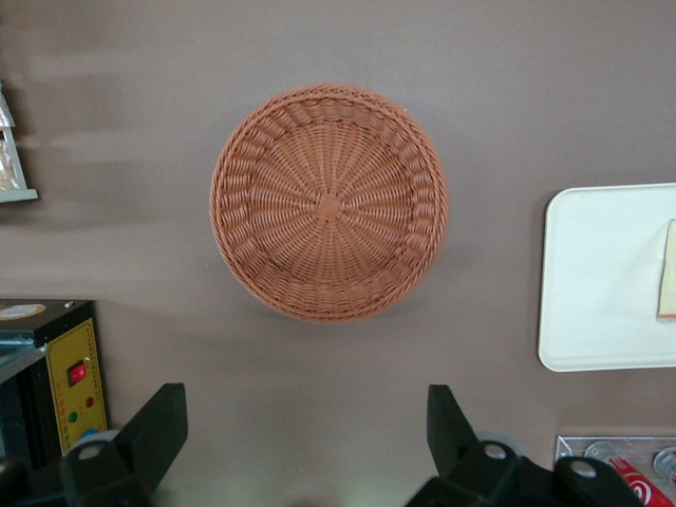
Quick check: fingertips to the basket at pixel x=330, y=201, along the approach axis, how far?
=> 394mm
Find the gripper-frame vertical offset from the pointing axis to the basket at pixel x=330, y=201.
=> 64mm up
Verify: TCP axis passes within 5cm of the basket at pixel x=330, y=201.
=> nope
